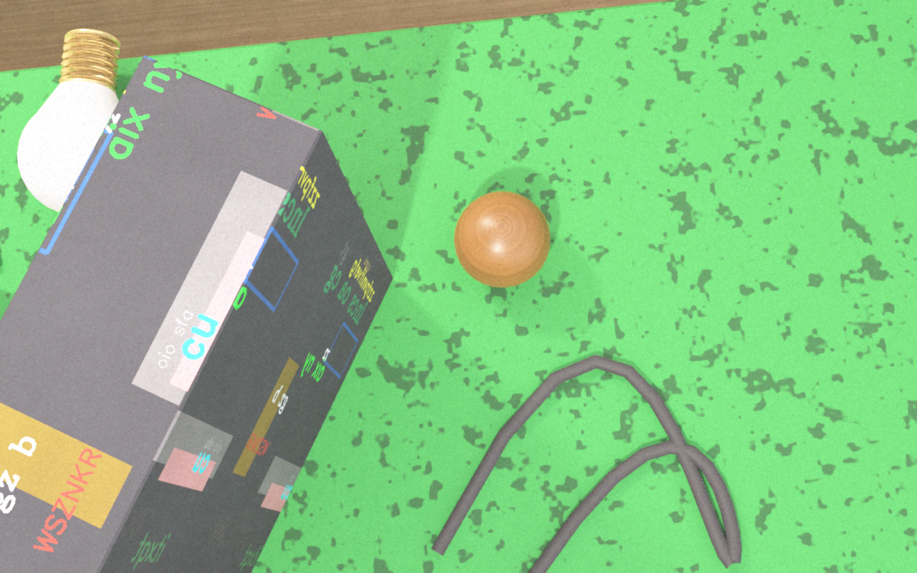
Would you say the ball at column 502, row 239 lies more than 1000 mm from where the camera is? Return a boolean.

false

Would you say the bulb at column 70, row 117 lies more than 300 mm from where the camera is? Return a boolean.

true

Would you say point column 0, row 294 lies more than 800 mm from where the camera is? Return a boolean.

false

Would you say point column 314, row 412 lies more than 1000 mm from where the camera is? Return a boolean.

false

Would you say point column 231, row 128 lies more than 200 mm from where the camera is? Return a boolean.

true

